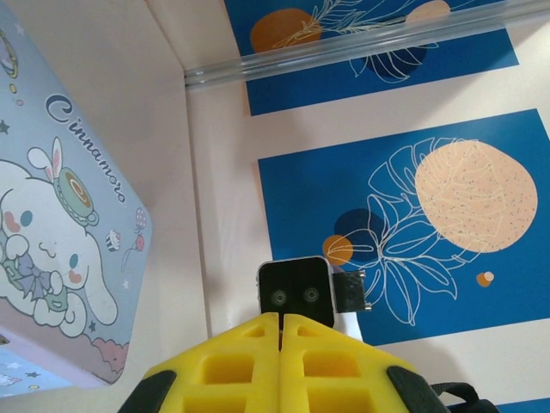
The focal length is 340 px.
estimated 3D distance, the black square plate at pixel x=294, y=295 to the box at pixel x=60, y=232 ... 12.6 centimetres
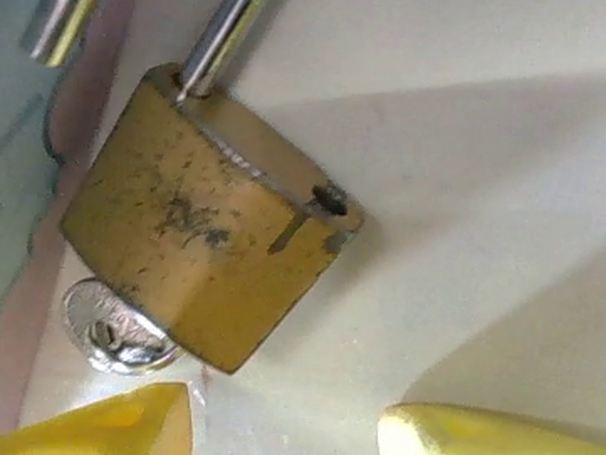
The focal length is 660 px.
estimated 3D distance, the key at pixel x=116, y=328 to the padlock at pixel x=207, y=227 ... 2.7 centimetres
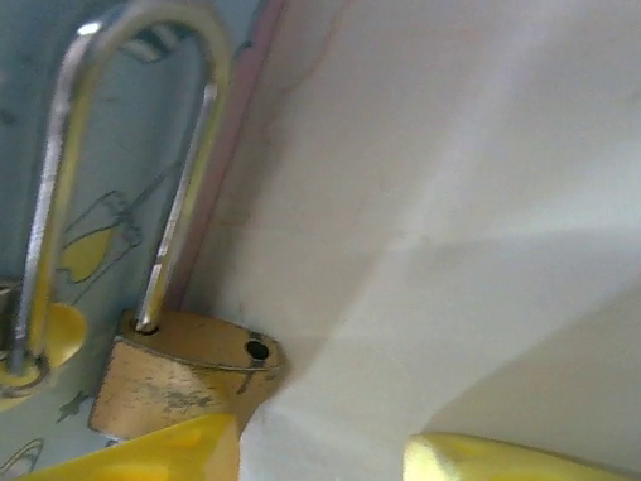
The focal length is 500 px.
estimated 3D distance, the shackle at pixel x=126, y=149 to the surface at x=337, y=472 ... 7.1 centimetres
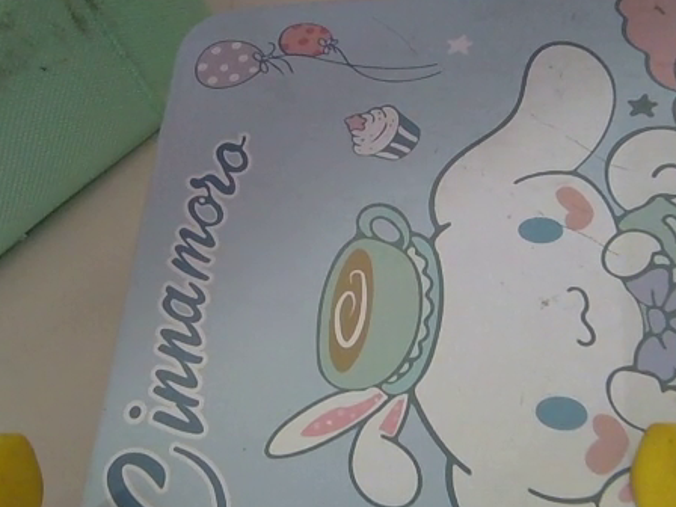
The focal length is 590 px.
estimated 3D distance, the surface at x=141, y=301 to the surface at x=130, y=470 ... 3.2 centimetres
